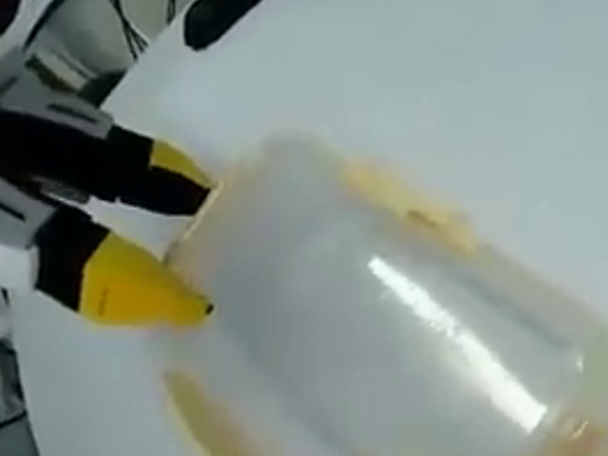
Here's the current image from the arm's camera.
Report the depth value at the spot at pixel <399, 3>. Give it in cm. Roughly 31.9 centimeters
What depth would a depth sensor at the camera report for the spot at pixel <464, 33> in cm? Roughly 27.0 centimeters
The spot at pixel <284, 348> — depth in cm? Roughly 25.0 centimeters
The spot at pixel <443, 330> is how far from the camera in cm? Roughly 20.1 centimeters
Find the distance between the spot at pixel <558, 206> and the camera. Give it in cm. Roughly 19.3 centimeters
